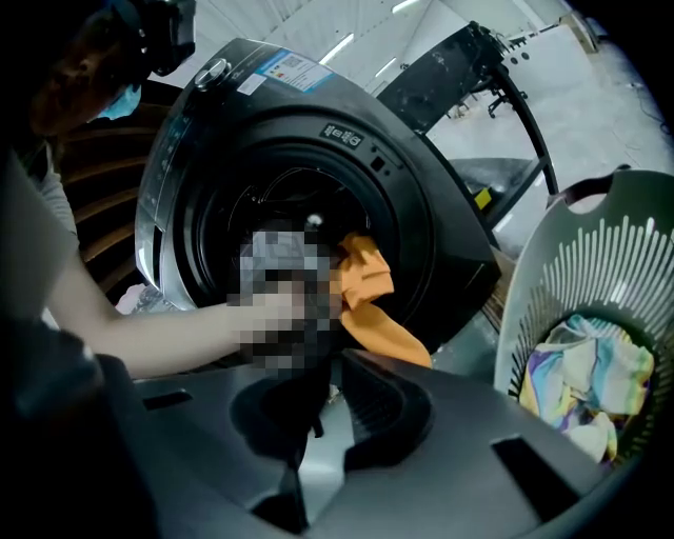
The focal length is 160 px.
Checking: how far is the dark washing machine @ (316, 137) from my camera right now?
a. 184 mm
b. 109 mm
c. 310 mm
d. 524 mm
a.
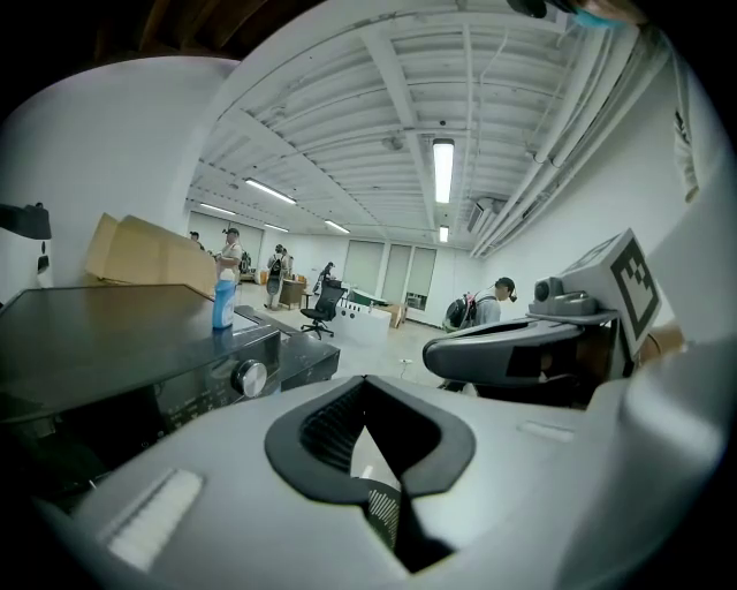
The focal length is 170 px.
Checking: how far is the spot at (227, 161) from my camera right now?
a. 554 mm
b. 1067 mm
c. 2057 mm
c.
